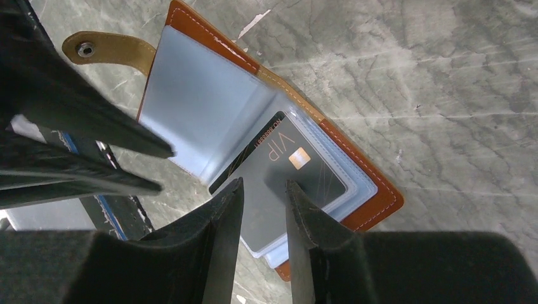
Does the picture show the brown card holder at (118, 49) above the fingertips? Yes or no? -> Yes
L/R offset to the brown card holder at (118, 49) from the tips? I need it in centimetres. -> 8.7 centimetres to the left
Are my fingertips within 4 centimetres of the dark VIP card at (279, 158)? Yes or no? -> Yes
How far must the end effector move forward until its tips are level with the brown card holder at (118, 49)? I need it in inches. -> 2.7 inches
